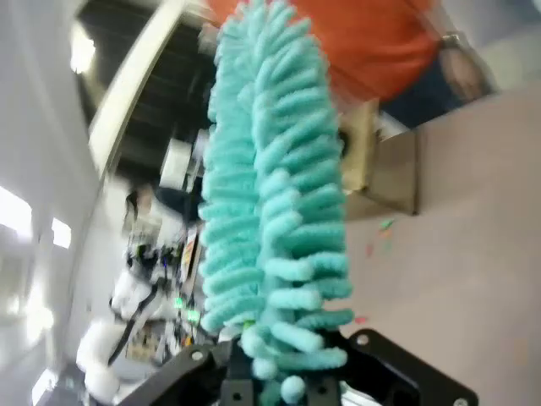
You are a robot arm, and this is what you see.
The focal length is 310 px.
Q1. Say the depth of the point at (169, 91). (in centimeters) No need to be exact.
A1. 557 centimeters.

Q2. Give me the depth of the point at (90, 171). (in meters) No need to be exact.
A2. 4.22 meters.

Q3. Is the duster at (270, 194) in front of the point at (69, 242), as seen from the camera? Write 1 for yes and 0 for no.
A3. 1

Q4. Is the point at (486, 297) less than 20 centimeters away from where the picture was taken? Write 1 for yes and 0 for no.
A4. 0

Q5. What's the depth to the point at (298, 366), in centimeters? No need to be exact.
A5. 9 centimeters.

